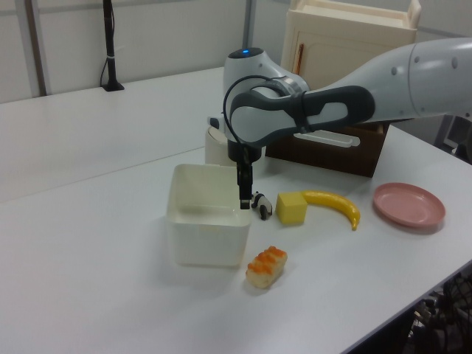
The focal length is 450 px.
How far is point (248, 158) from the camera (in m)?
0.948
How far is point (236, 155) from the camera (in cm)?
94.7
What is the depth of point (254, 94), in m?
0.763
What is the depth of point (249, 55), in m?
0.826
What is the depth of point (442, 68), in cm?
60.6
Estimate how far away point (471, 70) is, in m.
0.587
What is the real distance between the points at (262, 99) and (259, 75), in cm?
10.7
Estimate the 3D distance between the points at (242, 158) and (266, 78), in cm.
19.0
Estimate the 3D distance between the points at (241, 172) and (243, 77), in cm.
21.6
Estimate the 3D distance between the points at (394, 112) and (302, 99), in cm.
14.0
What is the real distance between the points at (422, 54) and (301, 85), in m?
0.241
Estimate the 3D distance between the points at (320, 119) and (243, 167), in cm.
29.2
